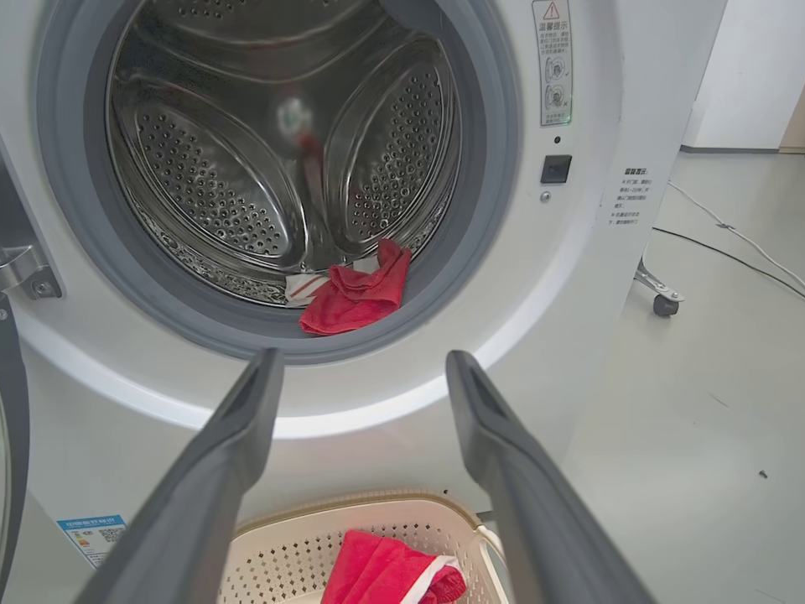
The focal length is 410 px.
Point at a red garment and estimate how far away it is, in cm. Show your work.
Pixel: (358, 296)
Endpoints: (300, 322), (409, 264)
Size in pixels = sqrt((409 - 300)^2 + (322 - 264)^2) = 123 px
Actual size: about 10.3 cm
Depth = focal length * actual size / size in pixels = 410 * 10.3 / 123 = 34.3 cm
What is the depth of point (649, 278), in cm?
92.9
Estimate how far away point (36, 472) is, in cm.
32.7
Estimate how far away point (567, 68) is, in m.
0.25
